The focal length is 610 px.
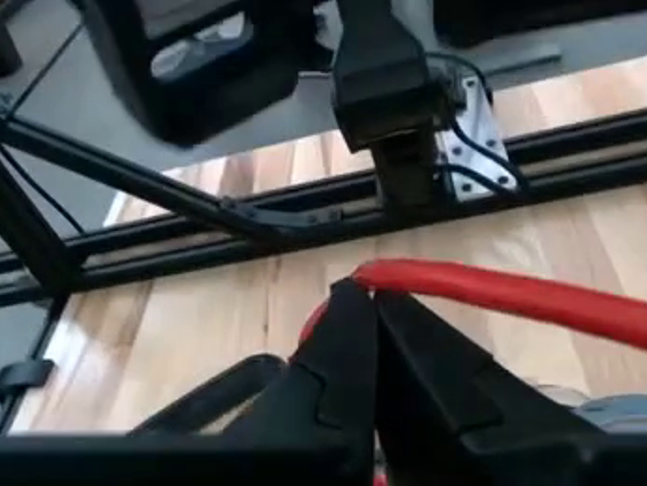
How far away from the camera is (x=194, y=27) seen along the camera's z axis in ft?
0.325

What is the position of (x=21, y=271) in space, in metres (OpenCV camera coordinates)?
(-0.330, 0.030, 0.657)

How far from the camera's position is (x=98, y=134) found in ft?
8.786

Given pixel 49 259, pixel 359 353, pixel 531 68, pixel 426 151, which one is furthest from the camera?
pixel 531 68

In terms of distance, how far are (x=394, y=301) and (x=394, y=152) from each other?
16.16 inches

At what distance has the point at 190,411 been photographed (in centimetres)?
44.9

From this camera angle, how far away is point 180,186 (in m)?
0.530

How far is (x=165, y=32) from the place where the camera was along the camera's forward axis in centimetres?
9.4

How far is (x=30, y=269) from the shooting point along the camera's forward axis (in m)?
0.593

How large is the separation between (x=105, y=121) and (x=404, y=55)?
2592 millimetres

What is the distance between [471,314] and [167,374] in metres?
0.247

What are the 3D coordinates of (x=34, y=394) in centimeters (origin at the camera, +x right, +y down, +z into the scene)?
(-25.2, 13.2, 53.0)

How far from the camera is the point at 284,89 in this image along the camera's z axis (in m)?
0.114

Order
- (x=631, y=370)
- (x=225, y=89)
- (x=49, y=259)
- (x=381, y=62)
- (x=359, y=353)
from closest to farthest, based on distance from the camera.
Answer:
(x=359, y=353) → (x=225, y=89) → (x=631, y=370) → (x=381, y=62) → (x=49, y=259)

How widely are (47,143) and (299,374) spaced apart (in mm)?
491

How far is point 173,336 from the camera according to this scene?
529mm

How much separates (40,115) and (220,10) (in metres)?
3.336

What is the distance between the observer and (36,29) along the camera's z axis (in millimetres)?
4167

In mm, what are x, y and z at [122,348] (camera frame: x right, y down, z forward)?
(-178, 92, 539)

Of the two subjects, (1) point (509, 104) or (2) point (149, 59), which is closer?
(2) point (149, 59)

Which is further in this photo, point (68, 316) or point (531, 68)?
point (531, 68)

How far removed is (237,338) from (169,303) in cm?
9.3

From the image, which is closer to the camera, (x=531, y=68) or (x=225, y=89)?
(x=225, y=89)
